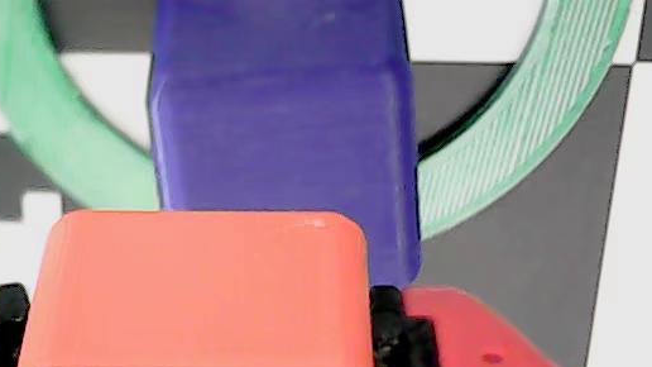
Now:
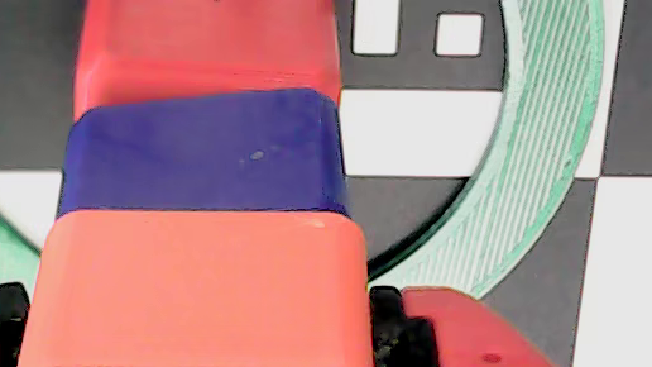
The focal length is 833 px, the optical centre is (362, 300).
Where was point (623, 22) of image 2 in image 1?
out of view
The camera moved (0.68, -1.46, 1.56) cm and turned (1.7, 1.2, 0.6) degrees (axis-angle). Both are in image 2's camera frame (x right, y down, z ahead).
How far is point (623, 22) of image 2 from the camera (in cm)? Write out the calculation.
Match in image 1: out of view, so can't triangulate
Depth by eye ≈ 9.9 cm
